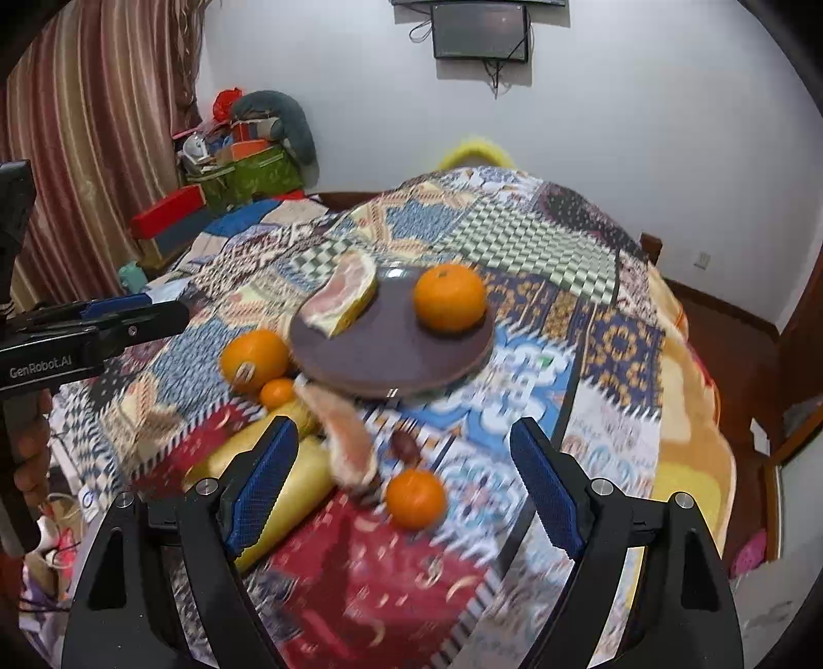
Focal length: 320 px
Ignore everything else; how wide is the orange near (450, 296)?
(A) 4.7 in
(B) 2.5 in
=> (B)
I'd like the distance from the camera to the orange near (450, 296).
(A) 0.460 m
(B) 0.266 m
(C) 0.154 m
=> (B)
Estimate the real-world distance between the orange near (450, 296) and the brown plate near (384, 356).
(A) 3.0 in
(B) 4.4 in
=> (A)
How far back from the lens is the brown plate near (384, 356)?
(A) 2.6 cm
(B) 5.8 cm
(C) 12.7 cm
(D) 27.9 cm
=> (D)
